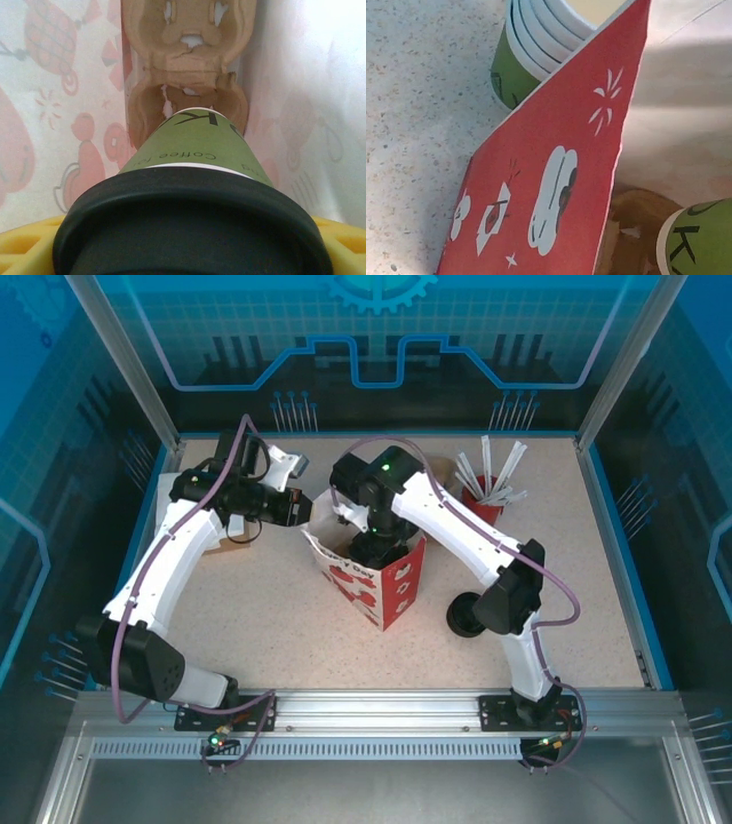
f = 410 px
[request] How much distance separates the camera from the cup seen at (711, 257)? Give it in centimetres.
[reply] The depth is 20.4 cm.
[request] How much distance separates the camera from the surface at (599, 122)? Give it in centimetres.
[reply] Its depth is about 10.1 cm.
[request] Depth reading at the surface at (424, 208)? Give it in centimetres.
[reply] The camera is 31.6 cm from the surface at (424, 208).
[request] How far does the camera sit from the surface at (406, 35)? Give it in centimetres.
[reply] About 34.8 cm from the camera.
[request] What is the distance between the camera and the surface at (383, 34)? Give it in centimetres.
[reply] Close to 34.1 cm.
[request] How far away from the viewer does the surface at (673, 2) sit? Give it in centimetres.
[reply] Estimated at 11.7 cm.
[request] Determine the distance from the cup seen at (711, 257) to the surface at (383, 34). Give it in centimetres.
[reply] Best guess: 29.6 cm.
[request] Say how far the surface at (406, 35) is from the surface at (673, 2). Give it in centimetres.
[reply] Roughly 28.0 cm.
